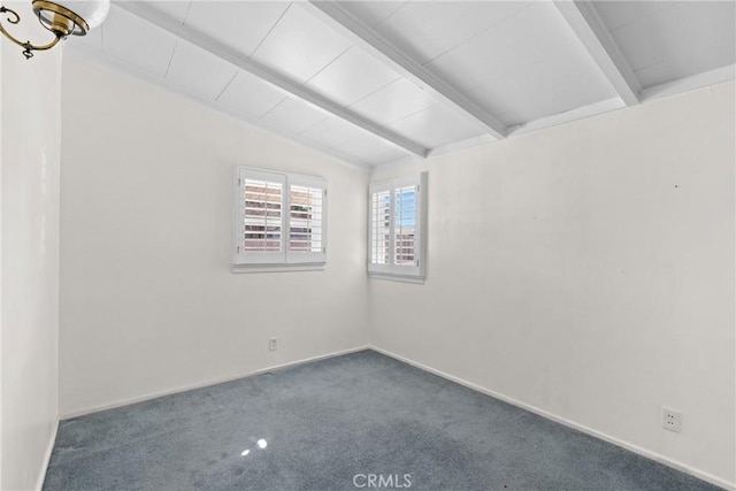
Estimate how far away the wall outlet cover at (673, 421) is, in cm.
198.4
